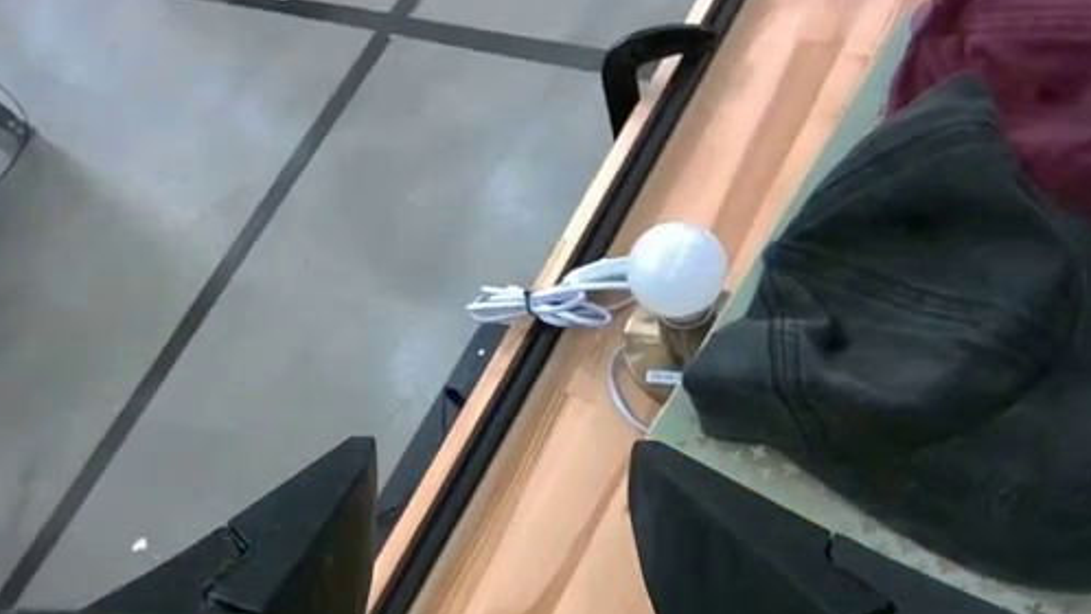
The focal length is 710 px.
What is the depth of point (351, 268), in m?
1.760
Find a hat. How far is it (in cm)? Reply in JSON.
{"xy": [923, 365], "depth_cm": 28.1}
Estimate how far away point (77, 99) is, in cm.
251.0
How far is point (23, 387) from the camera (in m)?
2.036
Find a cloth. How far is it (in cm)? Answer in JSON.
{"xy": [1030, 23], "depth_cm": 32.2}
